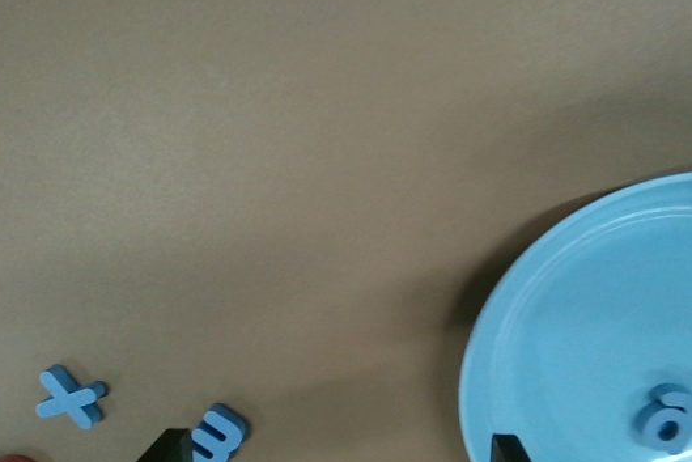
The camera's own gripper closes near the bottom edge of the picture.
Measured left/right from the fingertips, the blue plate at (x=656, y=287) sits 14.0 centimeters to the right.
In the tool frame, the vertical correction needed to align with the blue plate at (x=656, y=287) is 4.6 centimeters up.
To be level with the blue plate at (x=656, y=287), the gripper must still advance 7.2 centimeters.
